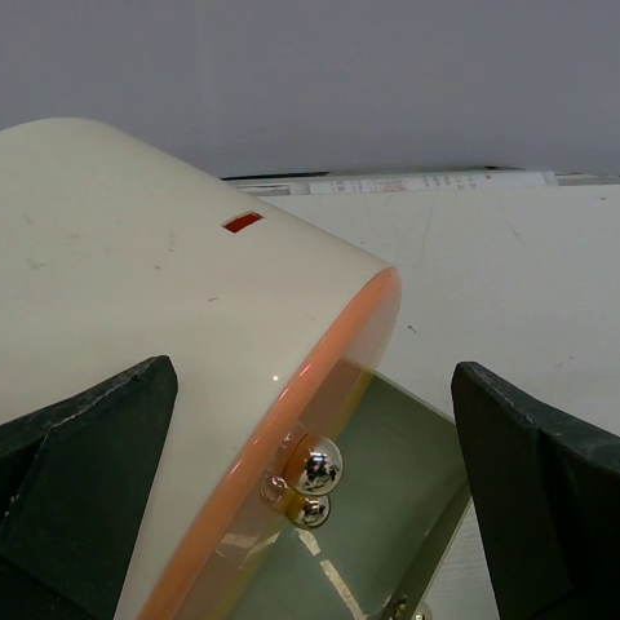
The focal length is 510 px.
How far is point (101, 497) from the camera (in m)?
0.104
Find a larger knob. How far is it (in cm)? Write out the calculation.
Position in the image: (311, 472)
Edges: (302, 494), (329, 440)
Span in the image = √((329 - 302)² + (494 - 440)²) = 60 px
Actual span ≈ 2.2 cm
Distance from the camera = focal length × actual span / span in the image = 510 × 2.2 / 60 = 18.7 cm
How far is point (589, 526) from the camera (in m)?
0.071
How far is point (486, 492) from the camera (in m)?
0.119
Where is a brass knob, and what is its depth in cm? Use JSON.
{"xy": [306, 513], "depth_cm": 24.0}
